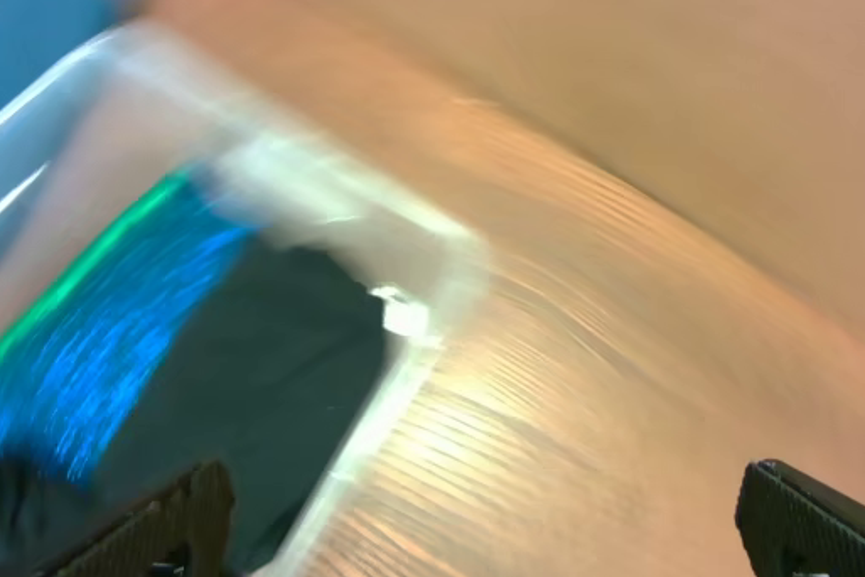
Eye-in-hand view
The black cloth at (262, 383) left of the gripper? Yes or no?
yes
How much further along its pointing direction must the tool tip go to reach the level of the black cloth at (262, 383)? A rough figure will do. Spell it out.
twenty-one centimetres
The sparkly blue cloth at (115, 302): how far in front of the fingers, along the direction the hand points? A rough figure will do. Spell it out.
twenty-four centimetres
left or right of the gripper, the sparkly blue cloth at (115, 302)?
left
